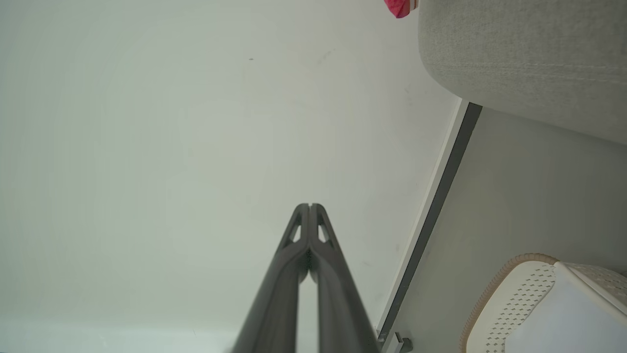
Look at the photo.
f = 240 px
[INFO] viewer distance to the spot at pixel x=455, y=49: 248mm.
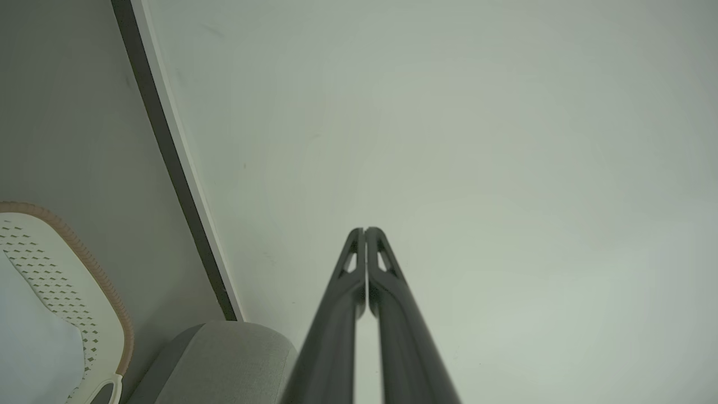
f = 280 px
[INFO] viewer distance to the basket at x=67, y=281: 352mm.
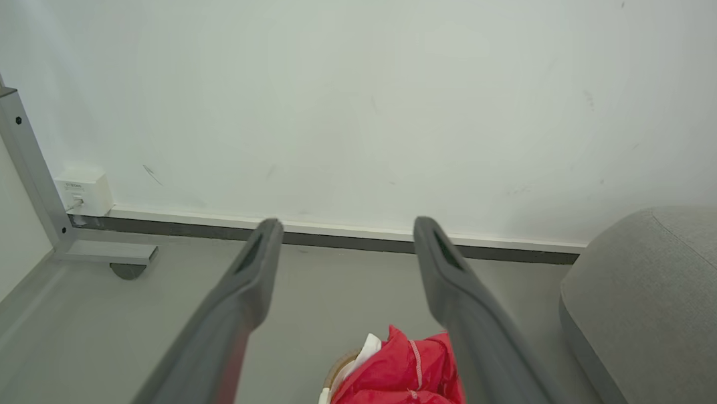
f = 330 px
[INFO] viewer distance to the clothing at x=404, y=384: 447mm.
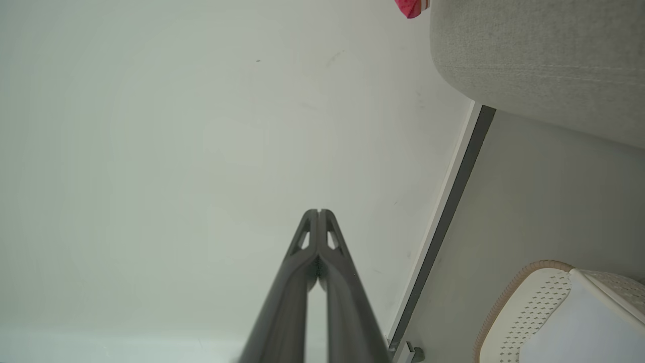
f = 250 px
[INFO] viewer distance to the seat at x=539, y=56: 174mm.
